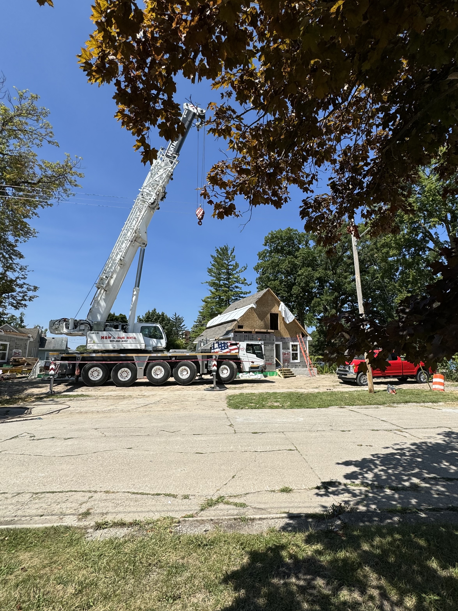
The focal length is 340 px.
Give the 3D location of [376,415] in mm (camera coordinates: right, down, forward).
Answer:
(4243, 3136, 9638)

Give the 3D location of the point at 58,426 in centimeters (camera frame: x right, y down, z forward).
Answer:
(-416, 296, 856)

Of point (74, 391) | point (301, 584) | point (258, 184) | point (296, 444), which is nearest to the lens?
point (301, 584)

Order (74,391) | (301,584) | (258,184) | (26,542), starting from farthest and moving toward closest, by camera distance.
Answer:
(74,391), (258,184), (26,542), (301,584)

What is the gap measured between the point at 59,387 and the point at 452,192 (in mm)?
18321

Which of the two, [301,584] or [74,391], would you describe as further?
[74,391]

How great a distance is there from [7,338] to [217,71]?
40964 millimetres

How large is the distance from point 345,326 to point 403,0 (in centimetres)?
204

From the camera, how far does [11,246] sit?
2111 centimetres

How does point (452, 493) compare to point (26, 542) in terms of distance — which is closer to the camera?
point (26, 542)

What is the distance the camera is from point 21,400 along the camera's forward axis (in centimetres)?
1330

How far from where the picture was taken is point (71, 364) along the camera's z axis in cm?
1721

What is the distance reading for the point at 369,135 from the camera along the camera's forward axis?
4.09 meters

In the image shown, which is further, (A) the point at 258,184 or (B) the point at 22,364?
(B) the point at 22,364

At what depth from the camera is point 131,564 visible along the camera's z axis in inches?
108

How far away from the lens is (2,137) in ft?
65.9

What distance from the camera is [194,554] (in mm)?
2883

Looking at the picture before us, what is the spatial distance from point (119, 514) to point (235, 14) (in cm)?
442

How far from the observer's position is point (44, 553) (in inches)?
116

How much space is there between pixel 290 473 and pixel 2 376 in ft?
75.2

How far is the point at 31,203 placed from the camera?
2070 centimetres

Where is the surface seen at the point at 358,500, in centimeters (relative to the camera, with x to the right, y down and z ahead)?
(154, 230, 398)

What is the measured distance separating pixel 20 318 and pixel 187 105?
3793cm
